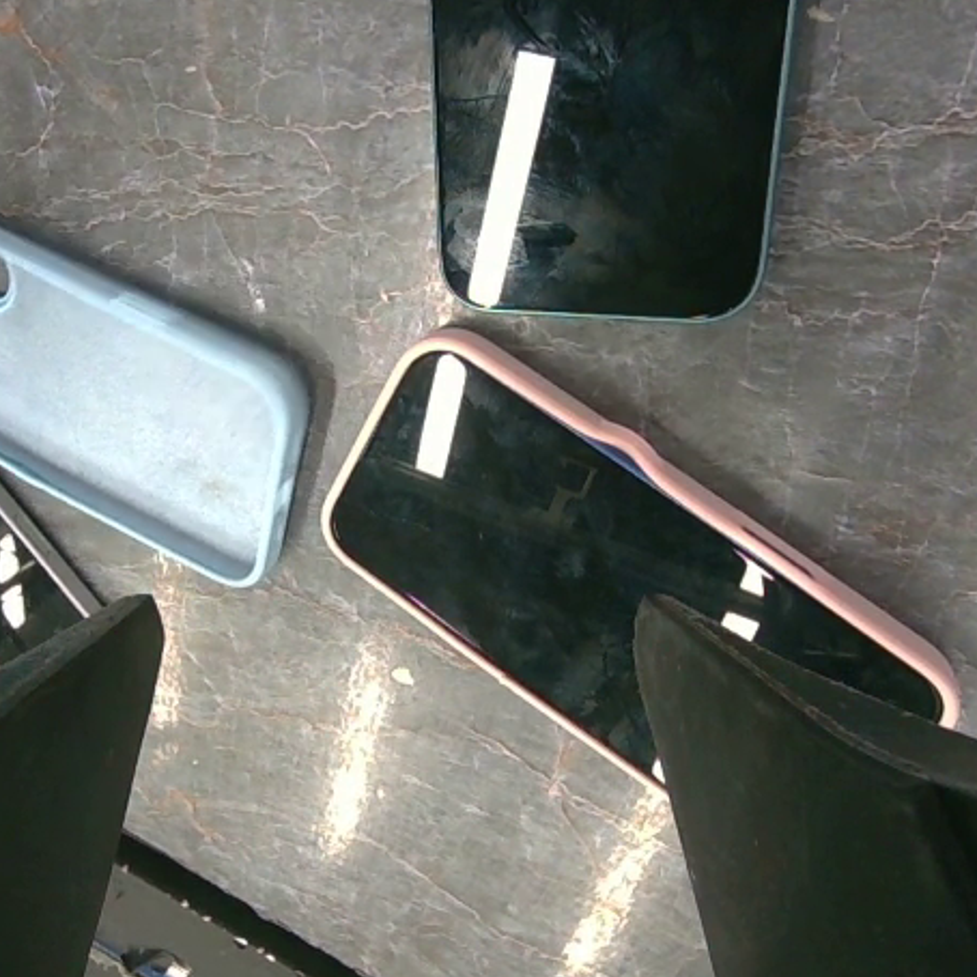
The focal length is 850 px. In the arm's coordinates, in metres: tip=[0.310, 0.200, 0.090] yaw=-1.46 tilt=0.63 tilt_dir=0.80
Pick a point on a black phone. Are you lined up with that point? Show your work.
Black phone: pixel (610, 108)
Going straight down, the gripper lands at: (513, 488)
Gap right in the image ≈ 0.016 m
Gap up in the image ≈ 0.084 m
Image right, in the arm's axes = (cos(yaw), sin(yaw)) = (cos(-1.46), sin(-1.46)) = (0.111, -0.994)
Image up, in the arm's axes = (-sin(yaw), cos(yaw)) = (0.994, 0.111)
Move = gap right · image right + gap up · image up = 0.016 · (0.111, -0.994) + 0.084 · (0.994, 0.111) = (0.085, -0.007) m
Target = tip + move = (0.310, 0.200) + (0.085, -0.007) = (0.395, 0.193) m
Length of the move = √(0.085² + (-0.007)²) = 0.085 m
Lined up (within 0.02 m)? 0.085 ≥ 0.02, so no
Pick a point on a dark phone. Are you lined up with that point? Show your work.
Dark phone: pixel (524, 534)
Going straight down, the gripper lands at: (513, 488)
Gap right in the image ≈ 0.004 m
Gap up in the image ≈ -0.012 m
Image right, in the arm's axes = (cos(yaw), sin(yaw)) = (cos(-1.46), sin(-1.46)) = (0.111, -0.994)
Image up, in the arm's axes = (-sin(yaw), cos(yaw)) = (0.994, 0.111)
Move = gap right · image right + gap up · image up = 0.004 · (0.111, -0.994) + (-0.012) · (0.994, 0.111) = (-0.011, -0.005) m
Target = tip + move = (0.310, 0.200) + (-0.011, -0.005) = (0.299, 0.195) m
Length of the move = √((-0.011)² + (-0.005)²) = 0.012 m
Lined up (within 0.02 m)? 0.012 < 0.02, so yes
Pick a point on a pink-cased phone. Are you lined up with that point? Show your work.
Pink-cased phone: pixel (489, 358)
Going straight down, the gripper lands at: (513, 488)
Gap right in the image ≈ -0.007 m
Gap up in the image ≈ 0.031 m
Image right, in the arm's axes = (cos(yaw), sin(yaw)) = (cos(-1.46), sin(-1.46)) = (0.111, -0.994)
Image up, in the arm's axes = (-sin(yaw), cos(yaw)) = (0.994, 0.111)
Move = gap right · image right + gap up · image up = -0.007 · (0.111, -0.994) + 0.031 · (0.994, 0.111) = (0.030, 0.010) m
Target = tip + move = (0.310, 0.200) + (0.030, 0.010) = (0.340, 0.210) m
Length of the move = √(0.030² + 0.010²) = 0.032 m
Lined up (within 0.02 m)? 0.032 ≥ 0.02, so no
